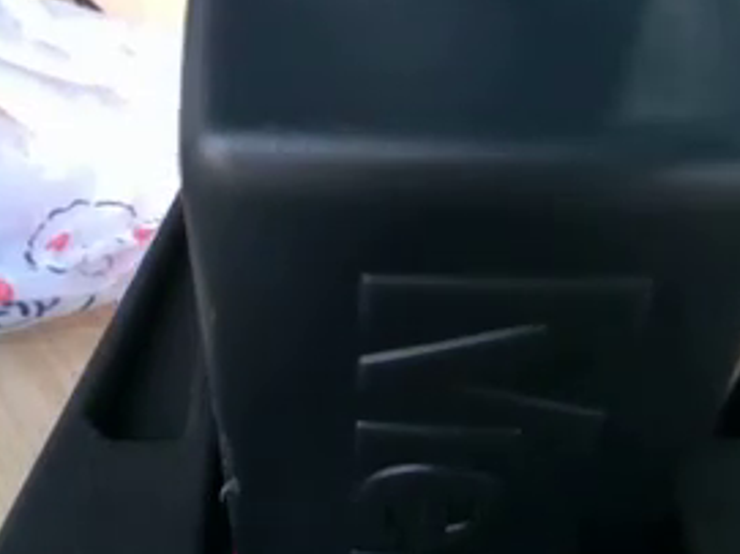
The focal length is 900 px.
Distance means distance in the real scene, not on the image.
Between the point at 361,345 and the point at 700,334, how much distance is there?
0.022 meters

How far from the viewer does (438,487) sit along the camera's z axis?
7.1cm

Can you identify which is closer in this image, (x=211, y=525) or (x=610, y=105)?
(x=610, y=105)

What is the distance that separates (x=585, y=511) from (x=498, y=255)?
3.1 centimetres

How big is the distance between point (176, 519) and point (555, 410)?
0.031 metres

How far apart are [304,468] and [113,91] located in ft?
1.335

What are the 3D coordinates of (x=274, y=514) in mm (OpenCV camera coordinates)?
(-8, 19, 73)

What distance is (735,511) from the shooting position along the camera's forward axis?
7.6 cm

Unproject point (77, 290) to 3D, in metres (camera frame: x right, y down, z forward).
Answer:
(-0.110, 0.005, 0.333)

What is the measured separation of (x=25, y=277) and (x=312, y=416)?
0.905 ft

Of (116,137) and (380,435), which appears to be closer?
(380,435)

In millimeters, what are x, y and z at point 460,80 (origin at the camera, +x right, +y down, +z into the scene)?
(5, -11, 51)

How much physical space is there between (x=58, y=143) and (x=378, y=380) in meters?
0.414

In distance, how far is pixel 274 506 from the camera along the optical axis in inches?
2.85

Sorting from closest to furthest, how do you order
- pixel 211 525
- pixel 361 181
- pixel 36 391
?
pixel 361 181 < pixel 211 525 < pixel 36 391

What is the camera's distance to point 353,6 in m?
0.054

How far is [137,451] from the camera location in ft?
0.253

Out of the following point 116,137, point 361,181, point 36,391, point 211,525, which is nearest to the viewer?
point 361,181

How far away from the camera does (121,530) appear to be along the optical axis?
0.071 metres

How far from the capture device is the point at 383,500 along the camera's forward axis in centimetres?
7.2

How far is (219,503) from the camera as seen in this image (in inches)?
3.03

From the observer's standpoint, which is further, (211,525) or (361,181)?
(211,525)

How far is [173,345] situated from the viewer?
8.8 centimetres
